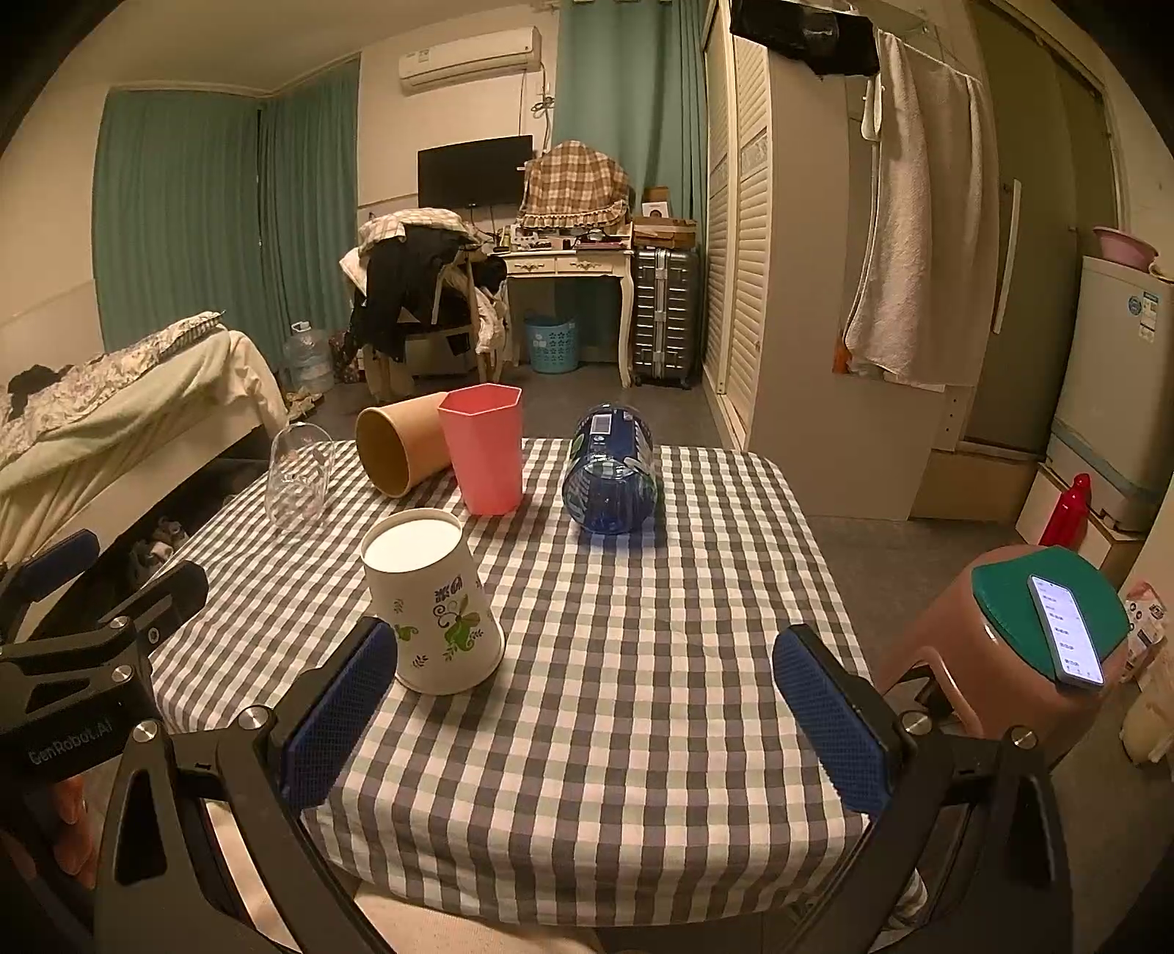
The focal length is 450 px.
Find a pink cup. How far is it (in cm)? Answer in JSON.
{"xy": [483, 415], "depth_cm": 31.1}
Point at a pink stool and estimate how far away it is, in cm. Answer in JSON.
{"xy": [952, 641], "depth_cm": 32.7}
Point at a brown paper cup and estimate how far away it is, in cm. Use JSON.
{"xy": [389, 455], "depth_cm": 41.2}
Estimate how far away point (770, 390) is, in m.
1.065
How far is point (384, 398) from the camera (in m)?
1.902
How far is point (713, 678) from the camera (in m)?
0.220
